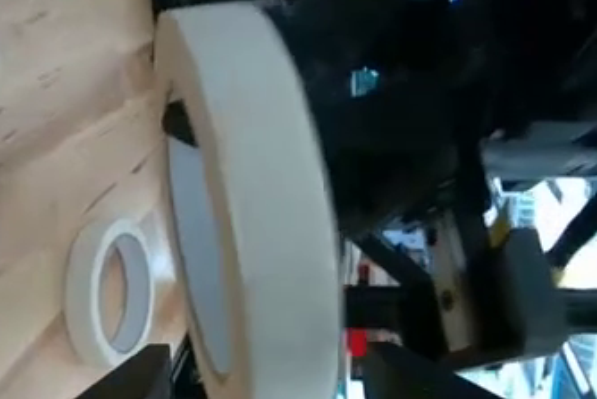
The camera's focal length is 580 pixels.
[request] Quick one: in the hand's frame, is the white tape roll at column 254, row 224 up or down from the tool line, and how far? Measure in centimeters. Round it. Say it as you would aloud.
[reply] three centimetres up
